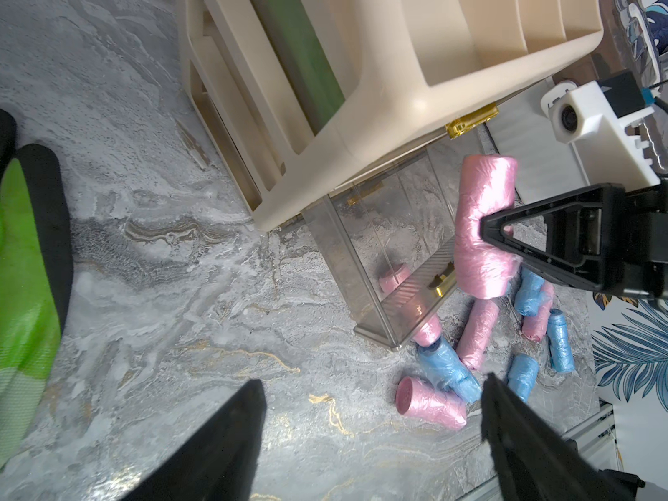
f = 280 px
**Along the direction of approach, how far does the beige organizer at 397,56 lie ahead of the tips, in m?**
Around 0.040 m to go.

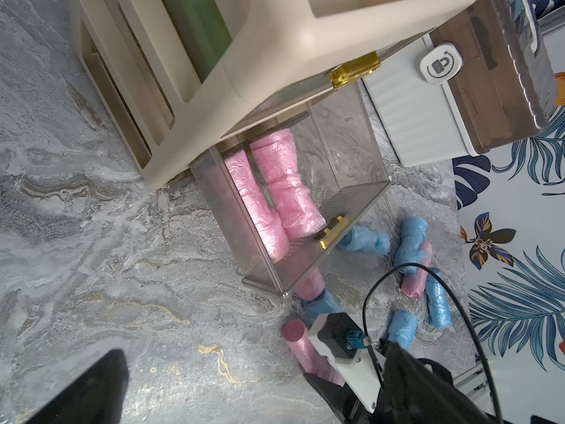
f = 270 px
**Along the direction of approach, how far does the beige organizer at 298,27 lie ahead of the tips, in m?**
Around 0.043 m to go.

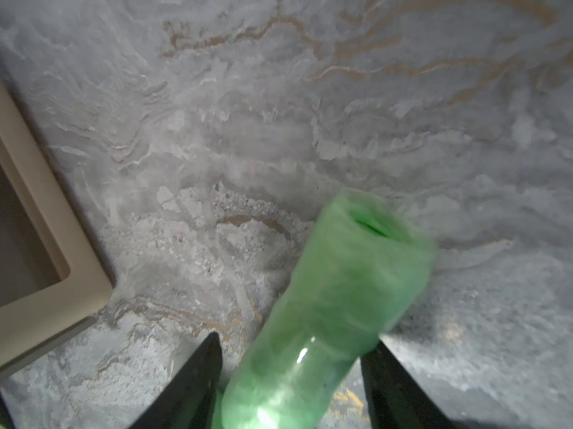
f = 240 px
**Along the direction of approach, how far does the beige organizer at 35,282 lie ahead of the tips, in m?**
Around 0.027 m to go.

